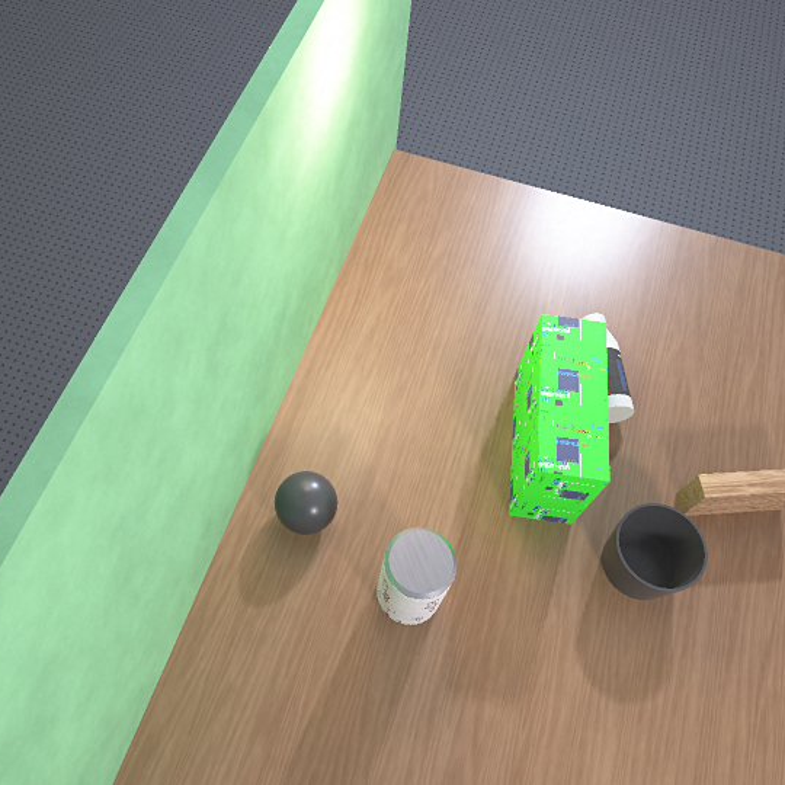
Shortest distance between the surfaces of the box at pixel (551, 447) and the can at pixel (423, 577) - 109 mm
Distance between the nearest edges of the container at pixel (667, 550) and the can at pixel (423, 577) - 170 mm
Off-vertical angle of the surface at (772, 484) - 88°
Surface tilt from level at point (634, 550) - 0°
